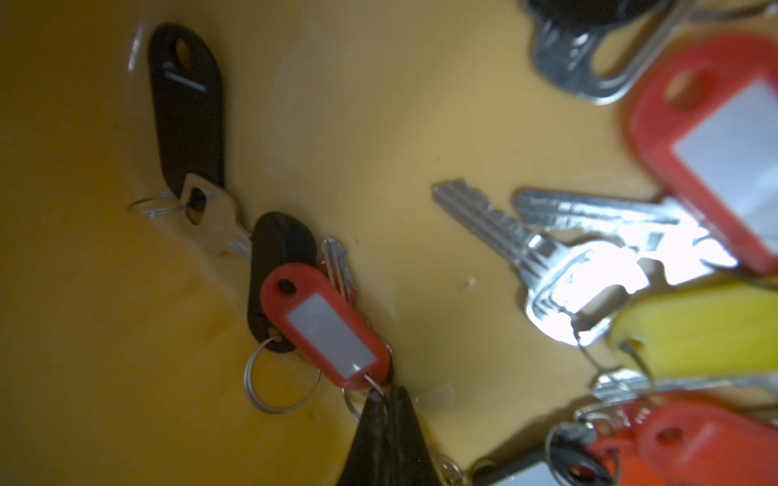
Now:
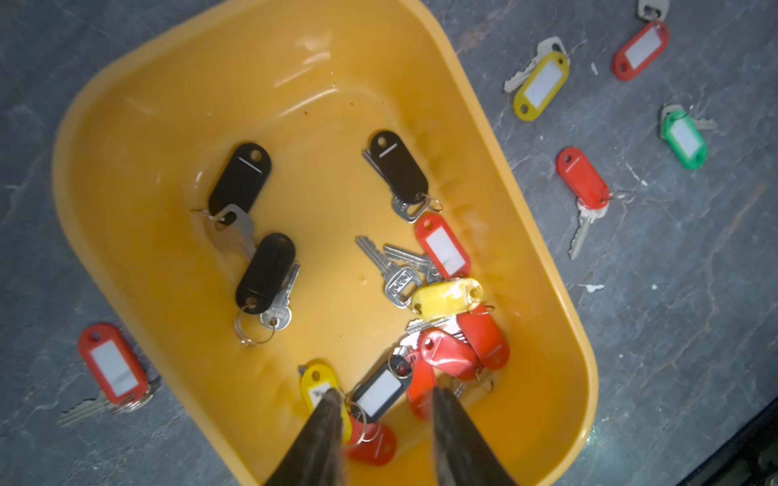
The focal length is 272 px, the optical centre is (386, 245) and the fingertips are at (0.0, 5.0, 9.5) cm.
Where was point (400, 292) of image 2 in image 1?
[573, 310]
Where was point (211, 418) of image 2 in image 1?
out of view
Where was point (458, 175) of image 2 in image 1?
out of view
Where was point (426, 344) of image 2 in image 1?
[657, 431]
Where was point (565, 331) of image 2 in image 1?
out of view
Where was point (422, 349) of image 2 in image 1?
[643, 437]
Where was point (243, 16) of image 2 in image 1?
out of view
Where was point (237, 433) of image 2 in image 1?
out of view
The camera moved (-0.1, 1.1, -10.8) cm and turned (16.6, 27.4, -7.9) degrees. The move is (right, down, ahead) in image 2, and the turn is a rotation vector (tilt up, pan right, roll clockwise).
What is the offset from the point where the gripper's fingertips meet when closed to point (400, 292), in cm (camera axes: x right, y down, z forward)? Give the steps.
Match in image 1: (573, 310)
Lens distortion: small
Corrected for the turn = (573, 310) rotated by (-16.6, -27.4, 7.9) degrees = (416, 398)
Disparity in y = 398 − 292 = 106 px
Pixels from centre = 398 − 245 = 153 px
Depth = (focal length × move down − pixels from centre × move ahead) / disparity = (272 × 1.1 − 153 × (-10.8)) / 106 = (299.2 − (-1652.4)) / 106 = 1951.6 / 106 = 18.4 cm
Right of the camera ≈ 1.0 cm
Down from the camera ≈ 3.0 cm
Offset = (right, down, depth) − fingertips = (1.0, 3.0, 18.4) − (0.0, 5.0, 9.5) = (1.0, -2.0, 8.9) cm
Would the fingertips close on that exact spot? no
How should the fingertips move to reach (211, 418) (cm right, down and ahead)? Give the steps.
Match in image 1: out of view, so can't triangulate
Depth by eye ≈ 11.9 cm
Right of the camera ≈ -7.7 cm
Down from the camera ≈ 7.1 cm
Offset = (right, down, depth) − fingertips = (-7.7, 7.1, 11.9) − (0.0, 5.0, 9.5) = (-7.7, 2.1, 2.4) cm
Would the fingertips close on that exact spot? no
